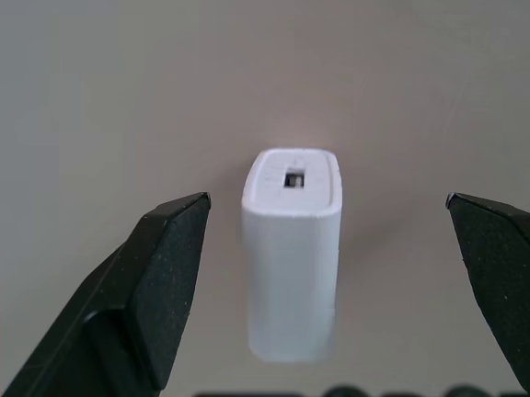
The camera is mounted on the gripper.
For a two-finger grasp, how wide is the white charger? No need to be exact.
2 centimetres
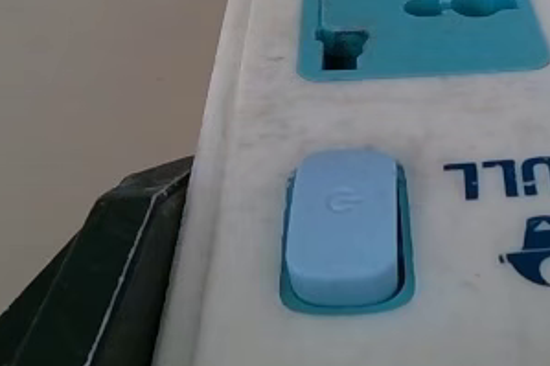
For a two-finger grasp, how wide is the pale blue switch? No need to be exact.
1 centimetre
